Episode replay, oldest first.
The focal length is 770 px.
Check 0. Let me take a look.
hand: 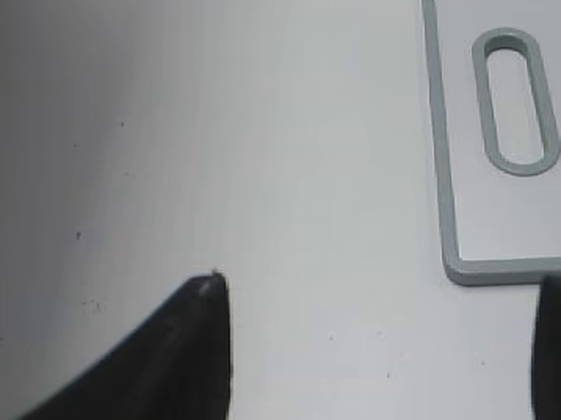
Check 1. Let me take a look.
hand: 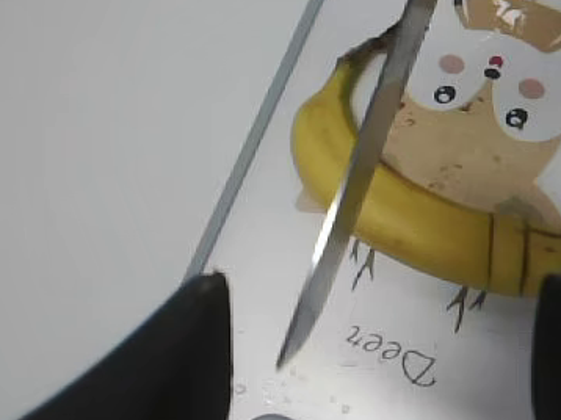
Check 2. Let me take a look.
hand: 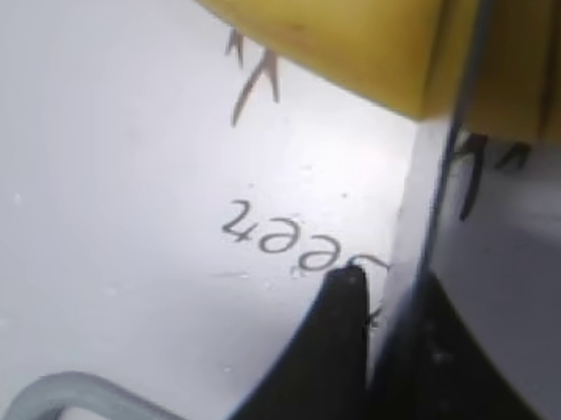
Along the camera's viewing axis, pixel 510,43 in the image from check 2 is 120 mm out.
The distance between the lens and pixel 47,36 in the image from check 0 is 537 mm.
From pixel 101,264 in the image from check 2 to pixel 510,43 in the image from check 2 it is 107 mm.
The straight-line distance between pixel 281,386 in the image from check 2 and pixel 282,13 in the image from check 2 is 69 mm.
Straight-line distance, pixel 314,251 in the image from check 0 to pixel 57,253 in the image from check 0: 138 mm.
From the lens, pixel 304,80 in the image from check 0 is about 472 mm away.
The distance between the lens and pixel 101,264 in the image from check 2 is 183 mm.
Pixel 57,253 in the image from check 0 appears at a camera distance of 432 mm.
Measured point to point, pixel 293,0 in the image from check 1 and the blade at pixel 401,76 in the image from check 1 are 81 mm apart.
